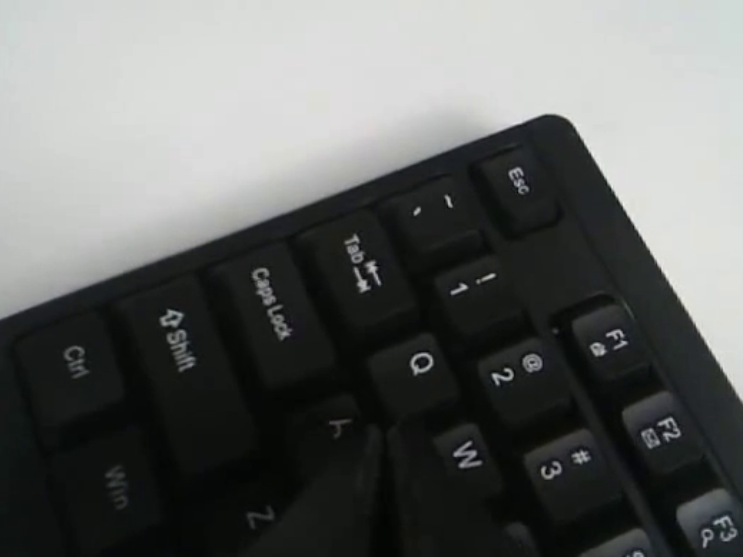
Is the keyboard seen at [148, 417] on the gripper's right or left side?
Left
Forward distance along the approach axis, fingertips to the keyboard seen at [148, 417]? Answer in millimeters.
14 mm
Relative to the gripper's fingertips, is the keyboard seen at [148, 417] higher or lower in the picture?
Higher
